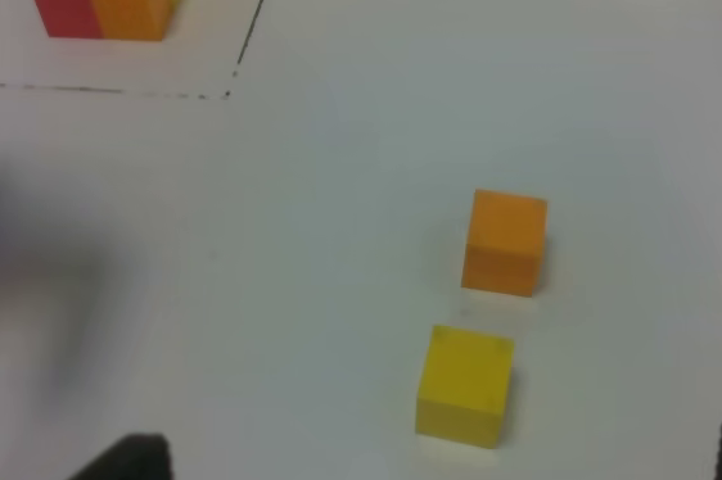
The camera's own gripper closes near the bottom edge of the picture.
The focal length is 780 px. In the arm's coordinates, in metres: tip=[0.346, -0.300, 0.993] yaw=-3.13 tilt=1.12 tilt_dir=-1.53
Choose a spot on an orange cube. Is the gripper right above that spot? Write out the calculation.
Orange cube: at (504, 241)
Spot straight below the gripper: below the image
Offset right in the image ≈ 0.048 m
Offset up in the image ≈ 0.224 m
Image right, in the arm's axes = (cos(yaw), sin(yaw)) = (cos(-3.13), sin(-3.13)) = (-1.000, -0.012)
Image up, in the arm's axes = (-sin(yaw), cos(yaw)) = (0.012, -1.000)
Move = offset right × image right + offset up × image up = 0.048 × (-1.000, -0.012) + 0.224 × (0.012, -1.000) = (-0.045, -0.225) m
New position = tip + move = (0.346, -0.300) + (-0.045, -0.225) = (0.301, -0.525) m
Distance to move = √((-0.045)² + (-0.225)²) = 0.229 m
Lined up (within 0.02 m)? 0.229 ≥ 0.02, so no
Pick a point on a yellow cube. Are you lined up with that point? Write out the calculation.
Yellow cube: at (464, 388)
Spot straight below the gripper: below the image
Offset right in the image ≈ 0.021 m
Offset up in the image ≈ 0.138 m
Image right, in the arm's axes = (cos(yaw), sin(yaw)) = (cos(-3.13), sin(-3.13)) = (-1.000, -0.012)
Image up, in the arm's axes = (-sin(yaw), cos(yaw)) = (0.012, -1.000)
Move = offset right × image right + offset up × image up = 0.021 × (-1.000, -0.012) + 0.138 × (0.012, -1.000) = (-0.019, -0.138) m
New position = tip + move = (0.346, -0.300) + (-0.019, -0.138) = (0.327, -0.438) m
Distance to move = √((-0.019)² + (-0.138)²) = 0.139 m
Lined up (within 0.02 m)? 0.139 ≥ 0.02, so no
